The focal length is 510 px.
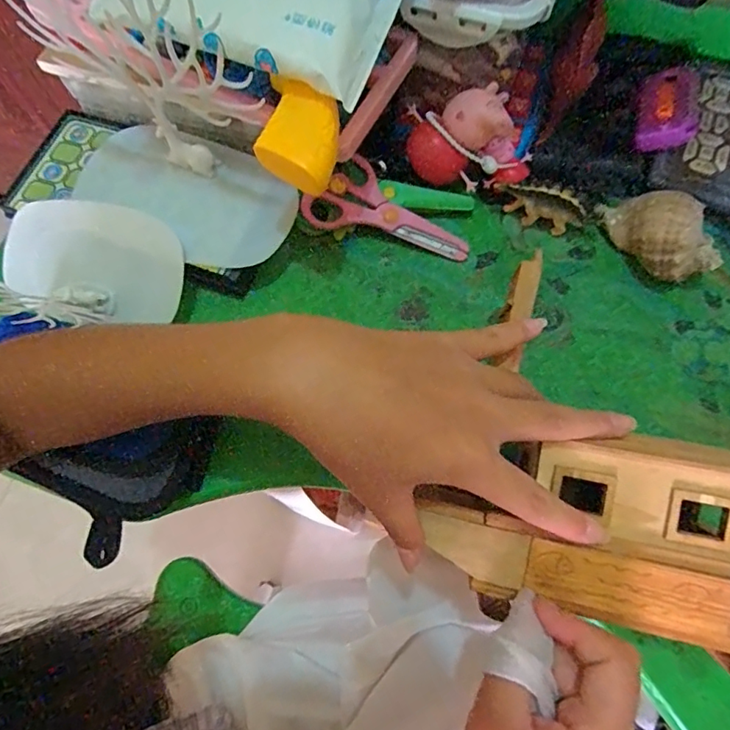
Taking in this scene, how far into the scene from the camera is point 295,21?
0.276 meters

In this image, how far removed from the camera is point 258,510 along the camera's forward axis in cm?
93.5

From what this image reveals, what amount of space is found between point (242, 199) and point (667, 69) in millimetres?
334

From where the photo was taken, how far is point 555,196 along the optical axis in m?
0.352

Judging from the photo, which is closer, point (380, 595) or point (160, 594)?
point (380, 595)

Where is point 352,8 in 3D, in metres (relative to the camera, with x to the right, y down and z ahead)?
(-0.007, -0.195, 0.280)

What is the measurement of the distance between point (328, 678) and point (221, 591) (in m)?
0.181

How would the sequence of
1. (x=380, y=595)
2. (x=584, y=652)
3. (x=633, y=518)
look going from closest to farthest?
(x=584, y=652) → (x=633, y=518) → (x=380, y=595)

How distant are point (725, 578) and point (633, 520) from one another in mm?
44

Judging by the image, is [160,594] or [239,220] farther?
[160,594]

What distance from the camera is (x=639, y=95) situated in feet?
1.227

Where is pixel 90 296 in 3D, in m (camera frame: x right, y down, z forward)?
(-0.188, -0.047, 0.350)

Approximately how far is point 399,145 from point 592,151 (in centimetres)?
14.1

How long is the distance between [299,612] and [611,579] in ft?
1.242

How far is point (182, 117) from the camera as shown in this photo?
345 mm

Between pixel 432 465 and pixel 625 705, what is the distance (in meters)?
0.114

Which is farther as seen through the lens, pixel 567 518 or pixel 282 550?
pixel 282 550

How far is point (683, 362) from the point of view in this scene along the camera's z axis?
0.340 meters

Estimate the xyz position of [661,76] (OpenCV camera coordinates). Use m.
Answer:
(0.222, -0.216, 0.382)

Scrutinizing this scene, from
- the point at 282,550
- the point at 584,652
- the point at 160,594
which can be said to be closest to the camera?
the point at 584,652

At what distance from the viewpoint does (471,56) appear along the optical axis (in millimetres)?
357

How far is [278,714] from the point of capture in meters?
0.402

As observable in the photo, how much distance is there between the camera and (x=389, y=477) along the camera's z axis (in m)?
0.206
